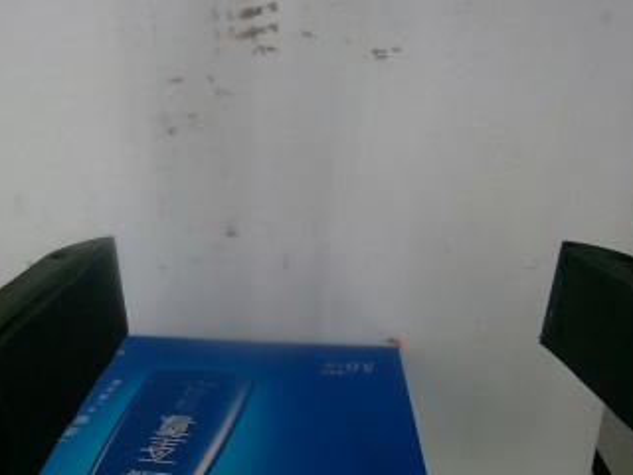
(1) checking depth order, the surface at column 452, row 373 or the carton at column 258, row 410 nearer the camera? Use a full sentence.
Solution: In this photo, of the surface at column 452, row 373 and the carton at column 258, row 410, the one closer to the camera is the carton at column 258, row 410.
(2) What's the length of the vector from the surface at column 382, row 190 to the carton at column 258, row 410? Roughly is fine. Use a full sentence.
Solution: The Euclidean distance from the surface at column 382, row 190 to the carton at column 258, row 410 measures 15 centimeters.
(3) Let me know the depth of the surface at column 246, row 454. Roughly is fine. Use a full sentence.
Solution: In camera coordinates, the surface at column 246, row 454 has a depth of 20 centimeters.
(4) Does the surface at column 64, row 311 fall at a range of less than 10 centimeters from the camera? True or false?
Solution: true
(5) Any idea how far the surface at column 477, row 224 is from the surface at column 64, row 311? Roughly is fine. Use a full sentence.
Solution: The surface at column 477, row 224 and the surface at column 64, row 311 are 26 centimeters apart.
(6) Which is the more distant of the surface at column 382, row 190 and the surface at column 630, row 291? Use a full sentence.
Solution: Depth comparison of the surface at column 382, row 190 and the surface at column 630, row 291: the farther is the surface at column 382, row 190.
